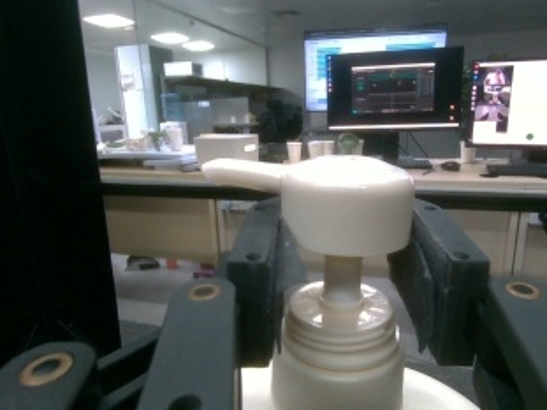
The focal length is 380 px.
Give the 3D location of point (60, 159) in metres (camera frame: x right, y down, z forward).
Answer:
(-0.677, -0.147, 1.283)

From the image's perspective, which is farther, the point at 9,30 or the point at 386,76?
the point at 386,76

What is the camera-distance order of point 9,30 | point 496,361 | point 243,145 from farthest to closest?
point 243,145, point 9,30, point 496,361

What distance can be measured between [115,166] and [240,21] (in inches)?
129.37

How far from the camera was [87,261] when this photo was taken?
138.7cm

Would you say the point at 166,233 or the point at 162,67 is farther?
the point at 162,67

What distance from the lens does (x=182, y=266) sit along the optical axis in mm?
2554

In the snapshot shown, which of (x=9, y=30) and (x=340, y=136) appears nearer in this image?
(x=9, y=30)

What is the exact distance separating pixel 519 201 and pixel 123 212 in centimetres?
162.9

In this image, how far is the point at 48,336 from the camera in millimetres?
1387

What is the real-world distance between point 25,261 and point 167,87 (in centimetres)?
384.1

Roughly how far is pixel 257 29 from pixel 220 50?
1.712 feet

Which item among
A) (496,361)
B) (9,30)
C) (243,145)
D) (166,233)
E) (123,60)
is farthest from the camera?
(123,60)

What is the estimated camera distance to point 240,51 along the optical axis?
4590mm

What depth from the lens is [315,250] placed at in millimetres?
83

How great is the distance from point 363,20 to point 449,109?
2.95 metres

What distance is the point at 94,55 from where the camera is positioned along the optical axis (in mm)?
4509

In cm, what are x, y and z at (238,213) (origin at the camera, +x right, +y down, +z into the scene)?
(-14.6, 3.8, 166.7)

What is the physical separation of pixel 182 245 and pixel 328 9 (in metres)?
3.48

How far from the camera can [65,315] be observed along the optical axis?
1.44 m

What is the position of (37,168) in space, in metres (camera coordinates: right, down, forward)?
(-0.750, -0.119, 1.289)

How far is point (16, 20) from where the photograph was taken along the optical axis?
3.900 feet

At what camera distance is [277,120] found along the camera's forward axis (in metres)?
4.49
